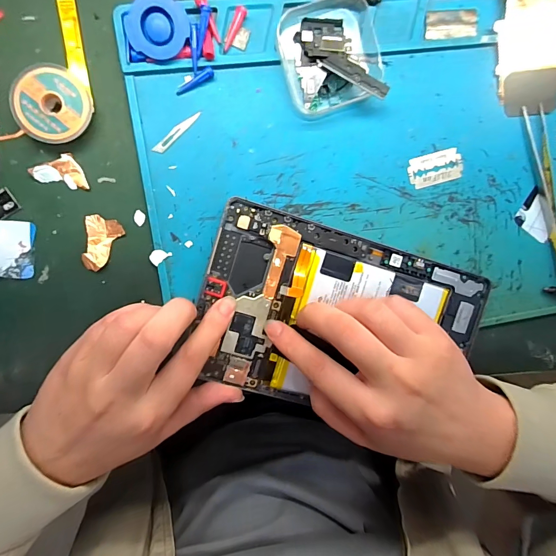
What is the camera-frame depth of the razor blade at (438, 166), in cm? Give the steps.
Edge pixels: (408, 176), (463, 161)
Real span across the view ≈ 4.2 cm
Span in pixels = √((463 − 408)² + (176 − 161)²) = 57 px
Focal length ≈ 350 px
Depth = focal length × real span / span in pixels = 350 × 4.2 / 57 = 25.8 cm
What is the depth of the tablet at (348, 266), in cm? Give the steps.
Edge pixels: (207, 265), (469, 348)
Real span across the view ≈ 20.1 cm
Span in pixels = √((469 − 207)² + (348 − 265)²) = 275 px
Depth = focal length × real span / span in pixels = 350 × 20.1 / 275 = 25.6 cm
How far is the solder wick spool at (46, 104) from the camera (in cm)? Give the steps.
Edge pixels: (9, 104), (93, 104)
Real span across the view ≈ 5.3 cm
Span in pixels = 93 − 9 = 84 px
Depth = focal length × real span / span in pixels = 350 × 5.3 / 84 = 22.1 cm
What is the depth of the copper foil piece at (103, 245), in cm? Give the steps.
Edge pixels: (96, 214), (96, 272)
Real span across the view ≈ 3.9 cm
Span in pixels = 272 − 214 = 58 px
Depth = focal length × real span / span in pixels = 350 × 3.9 / 58 = 23.5 cm
